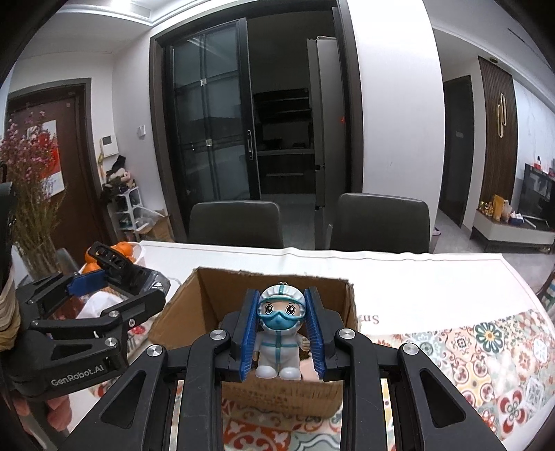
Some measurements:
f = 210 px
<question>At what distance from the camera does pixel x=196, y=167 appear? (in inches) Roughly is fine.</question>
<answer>about 61 in</answer>
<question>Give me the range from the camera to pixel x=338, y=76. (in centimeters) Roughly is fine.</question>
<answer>about 112 cm</answer>
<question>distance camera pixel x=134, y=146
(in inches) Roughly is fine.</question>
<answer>about 56 in</answer>
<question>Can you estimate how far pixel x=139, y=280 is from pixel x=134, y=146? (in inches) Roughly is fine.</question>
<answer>about 76 in</answer>
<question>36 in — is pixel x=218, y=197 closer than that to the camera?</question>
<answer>no</answer>
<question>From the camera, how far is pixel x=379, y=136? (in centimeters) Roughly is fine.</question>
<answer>about 109 cm</answer>
